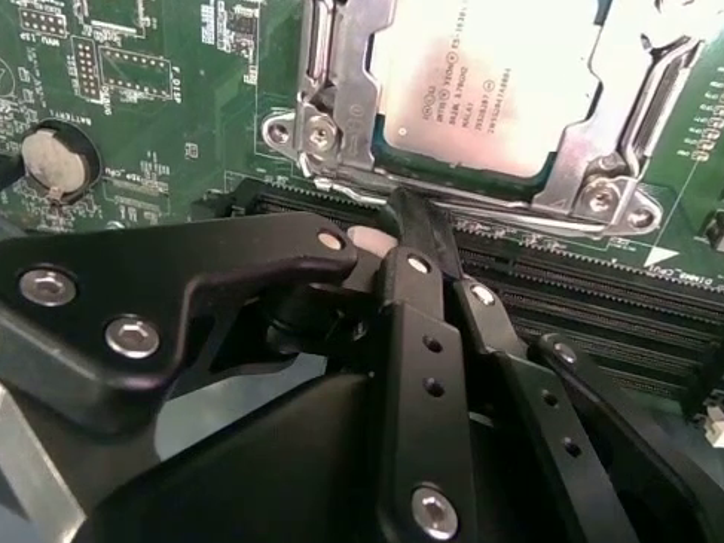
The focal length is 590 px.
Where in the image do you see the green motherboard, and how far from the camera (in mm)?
(124, 51), 153 mm

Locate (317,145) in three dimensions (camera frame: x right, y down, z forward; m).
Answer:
(-0.011, -0.032, 0.148)

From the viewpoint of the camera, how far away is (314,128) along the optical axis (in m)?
0.147

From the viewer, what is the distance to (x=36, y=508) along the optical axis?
0.069m

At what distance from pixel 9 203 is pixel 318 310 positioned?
139mm

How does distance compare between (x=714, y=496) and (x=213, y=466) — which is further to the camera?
(x=714, y=496)

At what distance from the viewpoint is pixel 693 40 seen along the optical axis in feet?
0.382

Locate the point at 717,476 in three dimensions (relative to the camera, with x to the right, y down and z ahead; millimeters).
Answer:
(102, 59, 167)

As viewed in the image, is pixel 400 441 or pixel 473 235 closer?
pixel 400 441

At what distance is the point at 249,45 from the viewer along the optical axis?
0.472 ft

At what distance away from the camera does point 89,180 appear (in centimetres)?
17.6

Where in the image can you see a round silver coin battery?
[57,158]

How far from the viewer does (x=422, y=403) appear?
0.265 feet

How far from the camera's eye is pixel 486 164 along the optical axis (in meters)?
0.139

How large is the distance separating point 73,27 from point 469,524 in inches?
6.04

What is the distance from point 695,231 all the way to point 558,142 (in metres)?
0.045

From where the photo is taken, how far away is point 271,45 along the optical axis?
0.143 metres

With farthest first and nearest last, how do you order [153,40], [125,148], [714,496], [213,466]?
1. [125,148]
2. [153,40]
3. [714,496]
4. [213,466]
